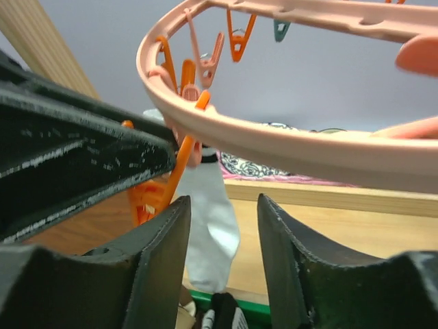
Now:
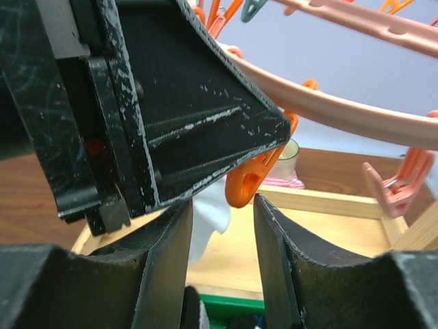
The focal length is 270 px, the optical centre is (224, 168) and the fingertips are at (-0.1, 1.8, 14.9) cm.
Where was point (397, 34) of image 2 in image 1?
[371, 25]
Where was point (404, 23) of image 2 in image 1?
[380, 9]
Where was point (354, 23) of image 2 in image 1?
[323, 22]
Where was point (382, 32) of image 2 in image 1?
[351, 26]
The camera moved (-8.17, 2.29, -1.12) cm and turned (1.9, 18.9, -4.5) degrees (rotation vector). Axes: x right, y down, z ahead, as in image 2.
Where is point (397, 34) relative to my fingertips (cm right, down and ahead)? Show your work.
In image 1: (371, 25)
Lens distortion: small
Corrected for the turn = (371, 25) rotated by (-1.9, -18.9, 4.5) degrees = (277, 59)
Shift in x = 277 − 397 = -120 px
Pixels from centre = 277 − 224 = 53 px
Depth = (focal length × move right − pixels from centre × move ahead) ÷ shift = (270 × (-8.17) − 53 × (-1.12)) ÷ (-120) = (-2205.9 − (-59.36)) ÷ (-120) = -2146.54 ÷ (-120) = 17.9 cm
Right of the camera ≈ 11.7 cm
Down from the camera ≈ -9.0 cm
From the fingertips = (right, down, depth) − fingertips = (11.7, -9.0, 17.9) − (-0.1, 1.8, 14.9) = (11.8, -10.8, 3.0) cm
Between the fingers? no
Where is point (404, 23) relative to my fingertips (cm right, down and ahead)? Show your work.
In image 1: (380, 9)
Lens distortion: small
Corrected for the turn = (380, 9) rotated by (-1.9, -18.9, 4.5) degrees = (285, 47)
Shift in x = 285 − 404 = -119 px
Pixels from centre = 285 − 224 = 61 px
Depth = (focal length × move right − pixels from centre × move ahead) ÷ shift = (270 × (-8.17) − 61 × (-1.12)) ÷ (-119) = (-2205.9 − (-68.32)) ÷ (-119) = -2137.58 ÷ (-119) = 18.0 cm
Right of the camera ≈ 12.2 cm
Down from the camera ≈ -9.8 cm
From the fingertips = (right, down, depth) − fingertips = (12.2, -9.8, 18.0) − (-0.1, 1.8, 14.9) = (12.3, -11.6, 3.1) cm
Between the fingers? no
